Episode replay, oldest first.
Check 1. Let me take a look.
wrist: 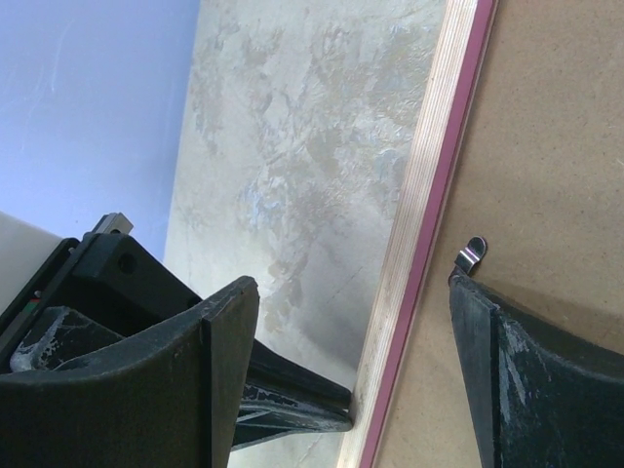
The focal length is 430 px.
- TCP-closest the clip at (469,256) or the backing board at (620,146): the clip
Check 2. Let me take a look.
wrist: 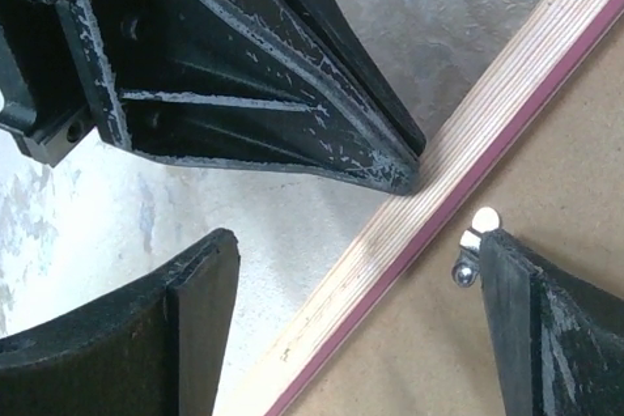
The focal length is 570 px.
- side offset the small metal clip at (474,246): right: 32 millimeters
